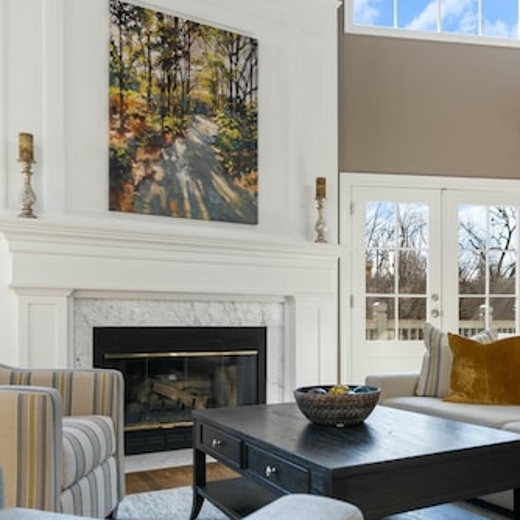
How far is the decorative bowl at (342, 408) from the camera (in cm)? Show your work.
Edge pixels: (295, 402), (378, 402)
True size ≈ 30.3 cm
Apparent size = 378 − 295 = 83 px
Focal length ≈ 630 px
Distance = focal length × true size ÷ apparent size = 630 × 30.3 ÷ 83 = 230.0 cm
